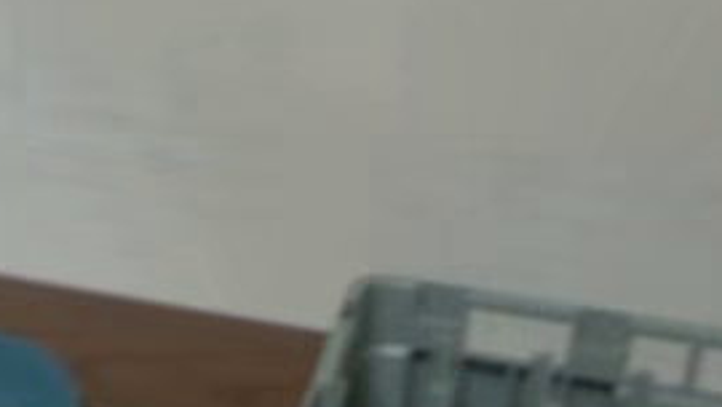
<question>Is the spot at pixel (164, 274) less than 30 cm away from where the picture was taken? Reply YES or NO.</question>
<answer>NO</answer>
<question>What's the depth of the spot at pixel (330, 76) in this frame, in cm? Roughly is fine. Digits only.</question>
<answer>62</answer>
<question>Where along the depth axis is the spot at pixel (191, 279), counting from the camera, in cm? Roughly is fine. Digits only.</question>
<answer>68</answer>
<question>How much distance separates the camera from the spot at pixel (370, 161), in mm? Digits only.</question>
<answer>634</answer>
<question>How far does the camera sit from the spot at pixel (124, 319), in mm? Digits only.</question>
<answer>655</answer>
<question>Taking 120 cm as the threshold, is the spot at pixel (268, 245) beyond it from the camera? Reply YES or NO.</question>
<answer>NO</answer>
